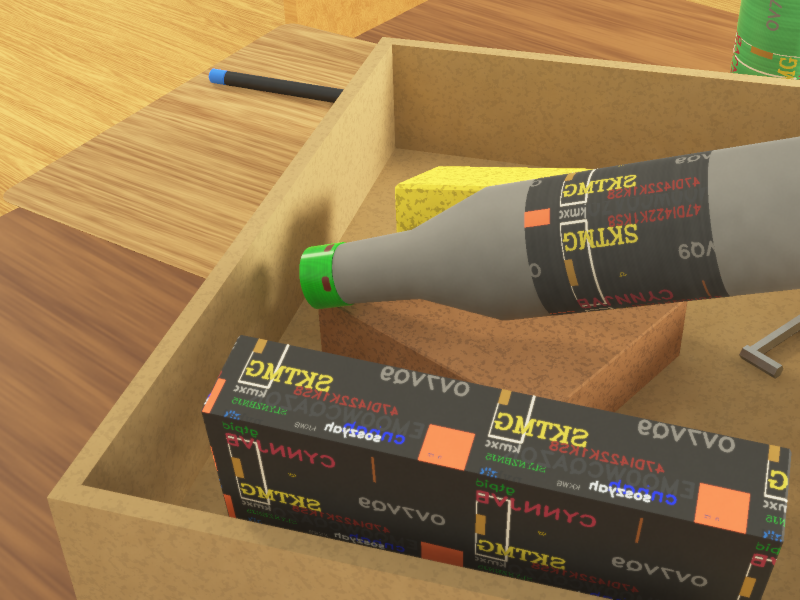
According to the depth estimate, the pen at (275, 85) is 82 cm from the camera.
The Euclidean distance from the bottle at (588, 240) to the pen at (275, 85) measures 41 cm.
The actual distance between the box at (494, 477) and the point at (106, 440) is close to 16 cm.
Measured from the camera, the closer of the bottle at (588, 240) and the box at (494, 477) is the box.
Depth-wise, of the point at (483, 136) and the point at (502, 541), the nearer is the point at (502, 541).
